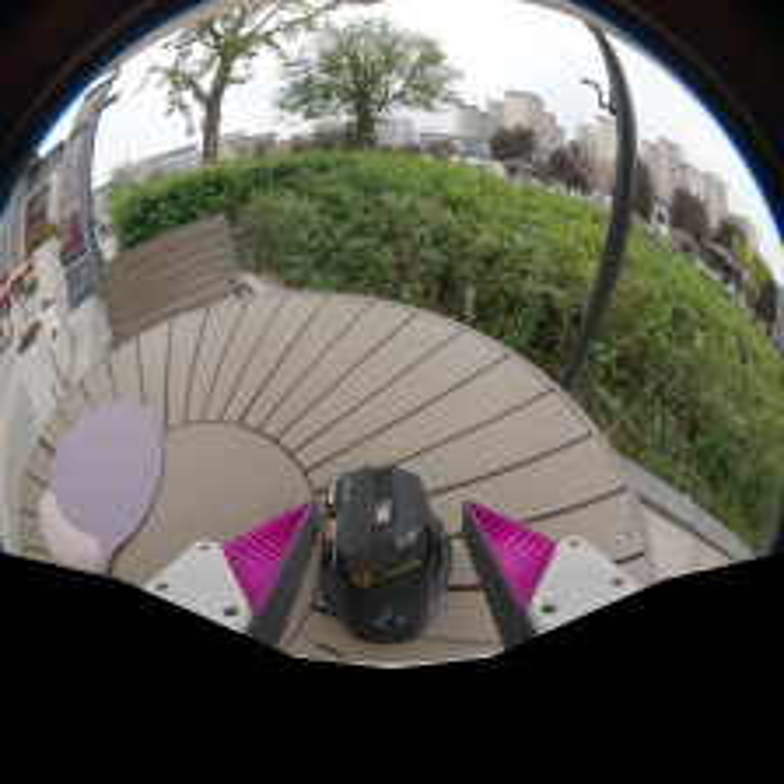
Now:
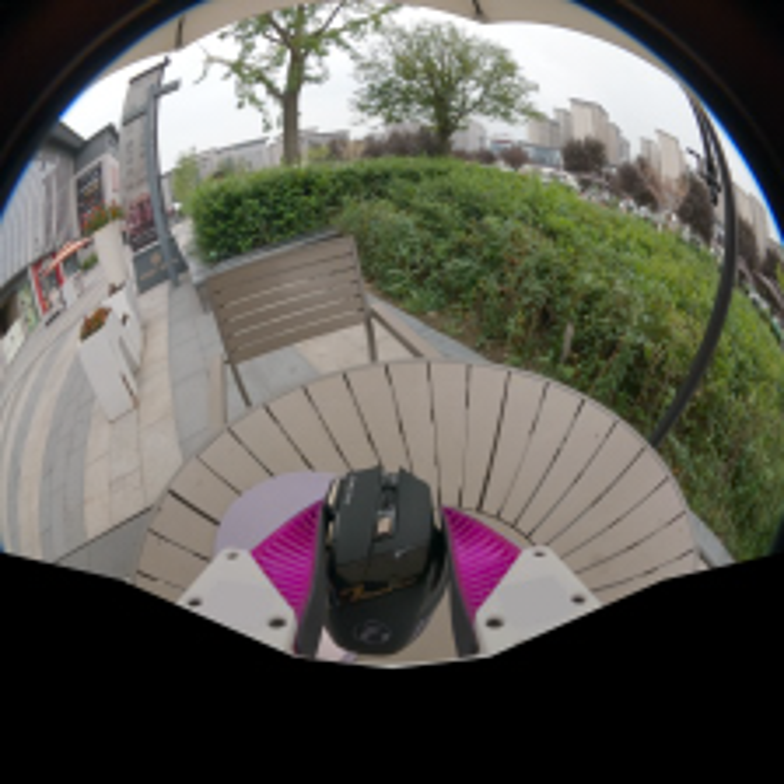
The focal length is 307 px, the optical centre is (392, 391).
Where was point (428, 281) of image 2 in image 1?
[329, 264]
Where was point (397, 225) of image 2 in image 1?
[297, 212]
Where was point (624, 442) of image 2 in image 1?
[474, 349]
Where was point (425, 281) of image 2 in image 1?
[326, 265]
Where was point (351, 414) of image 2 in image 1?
[162, 351]
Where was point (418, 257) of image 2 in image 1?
[318, 241]
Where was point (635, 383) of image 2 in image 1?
[549, 339]
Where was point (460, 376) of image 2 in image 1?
[274, 305]
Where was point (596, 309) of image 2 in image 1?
[498, 268]
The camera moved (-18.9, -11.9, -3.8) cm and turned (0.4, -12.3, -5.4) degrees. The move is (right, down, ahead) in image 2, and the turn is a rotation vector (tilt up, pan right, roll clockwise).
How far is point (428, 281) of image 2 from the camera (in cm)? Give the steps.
Match in image 1: (329, 264)
Lens distortion: too large to triangulate
Estimated depth: about 210.9 cm
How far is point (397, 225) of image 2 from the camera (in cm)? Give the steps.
Match in image 1: (297, 212)
Lens distortion: too large to triangulate
Estimated depth: about 210.3 cm
